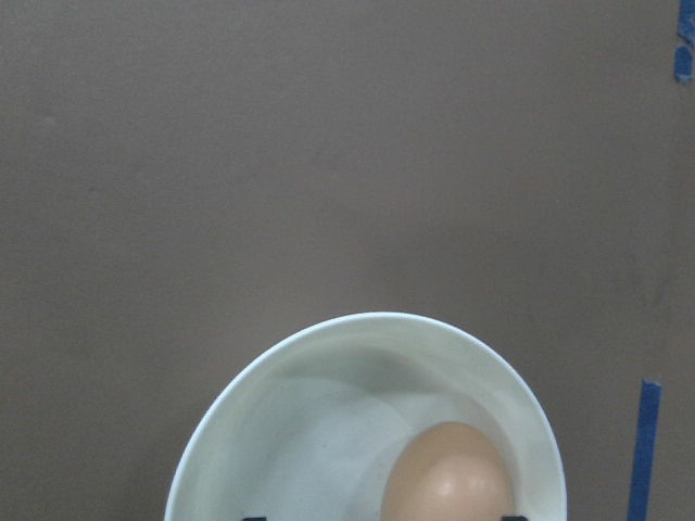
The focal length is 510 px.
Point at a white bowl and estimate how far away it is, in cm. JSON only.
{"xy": [300, 442], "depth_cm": 18.4}
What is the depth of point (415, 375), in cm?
19.4
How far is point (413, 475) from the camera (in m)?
0.18
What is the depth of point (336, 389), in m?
0.19
